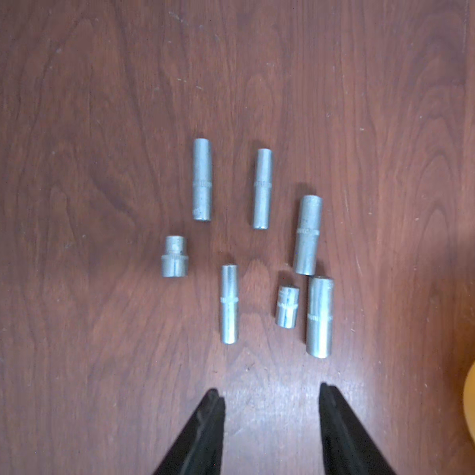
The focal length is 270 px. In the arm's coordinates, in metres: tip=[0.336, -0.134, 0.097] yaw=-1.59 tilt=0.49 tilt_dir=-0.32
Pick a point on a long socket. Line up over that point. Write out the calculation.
Long socket: pixel (228, 317)
Going straight down, the gripper lands at: (256, 319)
Error right in the picture: about -0.019 m
Error up in the picture: about 0.005 m
Picture right, in the arm's axes = (cos(yaw), sin(yaw)) = (cos(-1.59), sin(-1.59)) = (-0.019, -1.000)
Picture up, in the arm's axes = (-sin(yaw), cos(yaw)) = (1.000, -0.019)
Move = error right * picture right + error up * picture up = -0.019 * (-0.019, -1.000) + 0.005 * (1.000, -0.019) = (0.005, 0.019) m
Target = tip + move = (0.336, -0.134) + (0.005, 0.019) = (0.341, -0.115) m
Length of the move = sqrt(0.005^2 + 0.019^2) = 0.01965 m
Already lined up (within 0.02 m)? 0.01965 < 0.02, so yes
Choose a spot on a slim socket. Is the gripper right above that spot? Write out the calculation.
Slim socket: pixel (308, 231)
Going straight down, the gripper lands at: (256, 319)
Error right in the picture: about 0.032 m
Error up in the picture: about 0.056 m
Picture right, in the arm's axes = (cos(yaw), sin(yaw)) = (cos(-1.59), sin(-1.59)) = (-0.019, -1.000)
Picture up, in the arm's axes = (-sin(yaw), cos(yaw)) = (1.000, -0.019)
Move = error right * picture right + error up * picture up = 0.032 * (-0.019, -1.000) + 0.056 * (1.000, -0.019) = (0.055, -0.033) m
Target = tip + move = (0.336, -0.134) + (0.055, -0.033) = (0.391, -0.167) m
Length of the move = sqrt(0.055^2 + (-0.033)^2) = 0.064 m
Lined up (within 0.02 m)? 0.064 >= 0.02, so no
